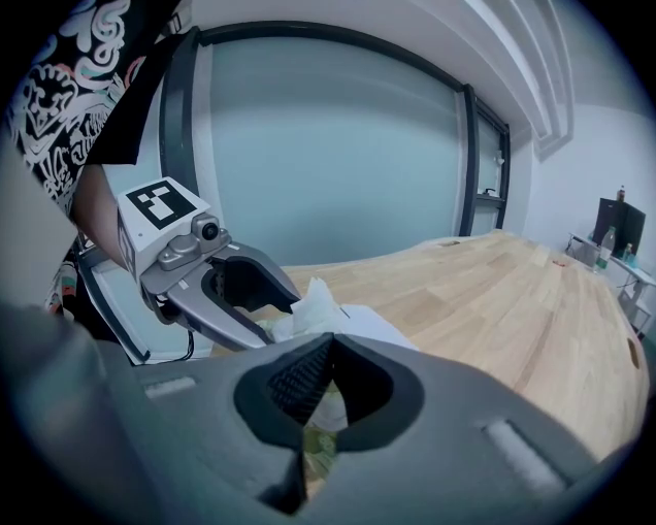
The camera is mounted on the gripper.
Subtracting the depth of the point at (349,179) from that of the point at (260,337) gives -59.7cm.
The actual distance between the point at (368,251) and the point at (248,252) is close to 80.1cm.
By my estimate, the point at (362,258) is 90.5cm from the camera.
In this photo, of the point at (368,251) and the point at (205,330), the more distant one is the point at (368,251).
